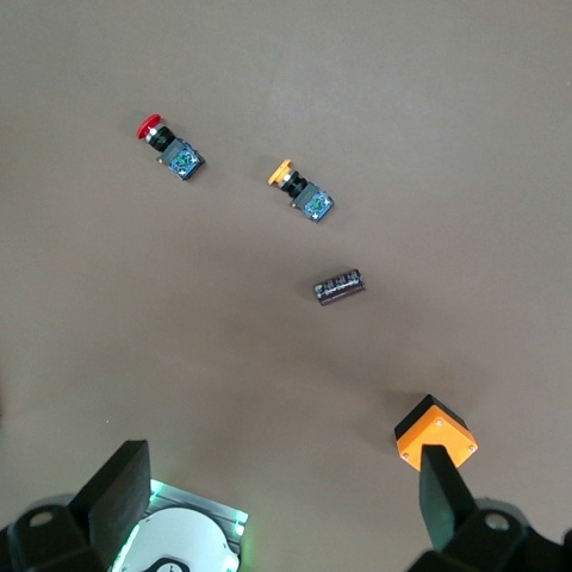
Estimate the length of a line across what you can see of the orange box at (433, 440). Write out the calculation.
Physical size ≈ 9.3 cm
Edges: (407, 415), (460, 465)
Size in the image = √((460 - 407)² + (465 - 415)²) = 73 px
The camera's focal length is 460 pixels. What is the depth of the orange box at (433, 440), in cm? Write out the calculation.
Distance = focal length · physical size / size in the image = 460 · 9.3 / 73 = 58.6 cm
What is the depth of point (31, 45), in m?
0.55
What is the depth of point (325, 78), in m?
0.55
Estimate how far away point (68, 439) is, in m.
0.69
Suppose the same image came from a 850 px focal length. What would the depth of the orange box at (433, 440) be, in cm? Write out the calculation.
Distance = focal length · physical size / size in the image = 850 · 9.3 / 73 = 108.3 cm
